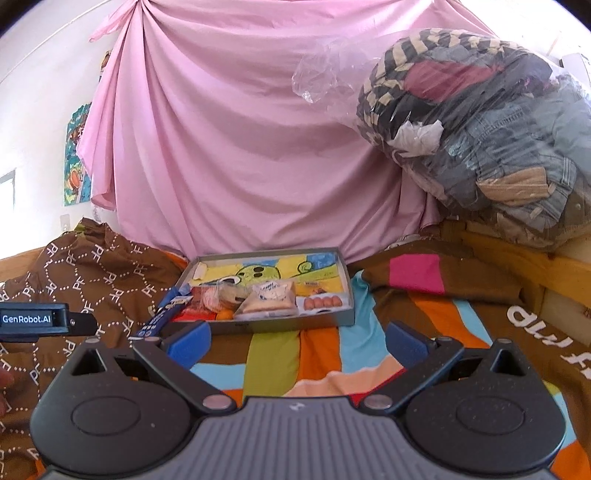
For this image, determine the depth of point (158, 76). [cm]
around 58.6 centimetres
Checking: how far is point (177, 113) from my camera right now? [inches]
around 23.9 inches
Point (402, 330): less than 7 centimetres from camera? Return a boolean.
false
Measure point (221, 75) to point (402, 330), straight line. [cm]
around 76.3 centimetres
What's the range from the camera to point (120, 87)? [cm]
around 57.3 centimetres
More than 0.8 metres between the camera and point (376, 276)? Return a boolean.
false
